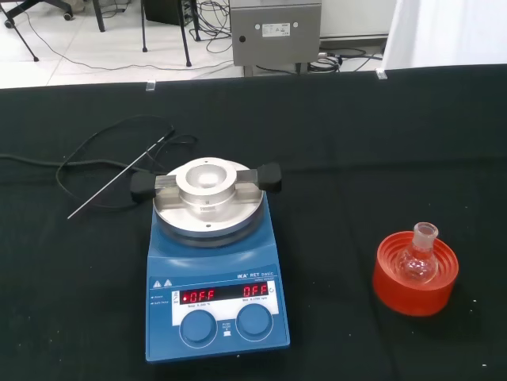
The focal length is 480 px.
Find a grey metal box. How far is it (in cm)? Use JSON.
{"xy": [275, 32], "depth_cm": 229.3}
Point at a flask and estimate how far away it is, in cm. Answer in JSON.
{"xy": [419, 258], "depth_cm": 57.6}
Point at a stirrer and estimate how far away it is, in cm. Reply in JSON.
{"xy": [215, 268], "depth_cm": 57.5}
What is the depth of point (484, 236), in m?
0.684
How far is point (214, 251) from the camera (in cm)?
59.0
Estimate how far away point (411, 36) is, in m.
2.080
